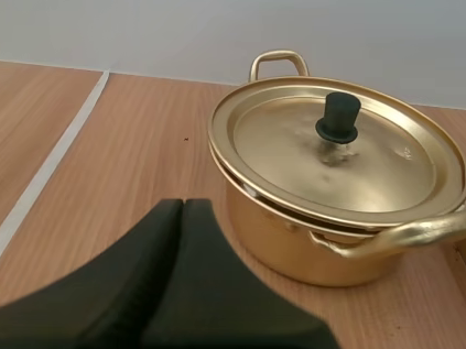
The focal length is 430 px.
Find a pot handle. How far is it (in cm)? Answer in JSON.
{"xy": [275, 54], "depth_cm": 35.8}
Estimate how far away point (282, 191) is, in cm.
23.4
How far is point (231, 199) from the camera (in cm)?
27.7
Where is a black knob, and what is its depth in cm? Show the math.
Location: (335, 128)
Edge pixels: (335, 143), (341, 92)
Apparent size = sqrt((341 - 335)^2 + (143 - 92)^2) = 51 px
True size: about 3.3 cm
Depth = focal length * true size / apparent size = 430 * 3.3 / 51 = 27.8 cm
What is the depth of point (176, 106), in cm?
44.5
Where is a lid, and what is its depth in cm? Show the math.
Location: (354, 159)
Edge pixels: (223, 99), (457, 207)
Apparent size = sqrt((457 - 223)^2 + (207 - 99)^2) = 258 px
True size: about 16.6 cm
Depth = focal length * true size / apparent size = 430 * 16.6 / 258 = 27.7 cm
